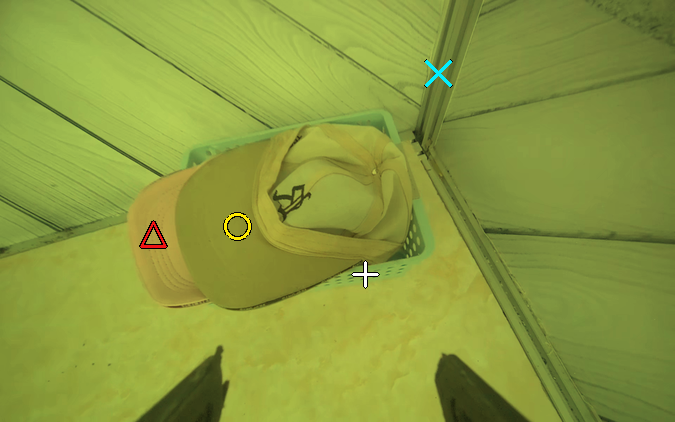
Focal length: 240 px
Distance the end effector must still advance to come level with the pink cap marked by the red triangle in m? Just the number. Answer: 0.163
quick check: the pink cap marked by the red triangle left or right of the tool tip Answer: left
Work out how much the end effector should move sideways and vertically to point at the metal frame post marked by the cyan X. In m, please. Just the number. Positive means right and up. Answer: [0.144, 0.117]
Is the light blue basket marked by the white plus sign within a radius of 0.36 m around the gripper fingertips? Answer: yes
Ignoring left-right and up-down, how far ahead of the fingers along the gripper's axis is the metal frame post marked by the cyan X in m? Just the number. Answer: 0.320
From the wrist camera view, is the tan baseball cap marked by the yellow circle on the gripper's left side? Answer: yes
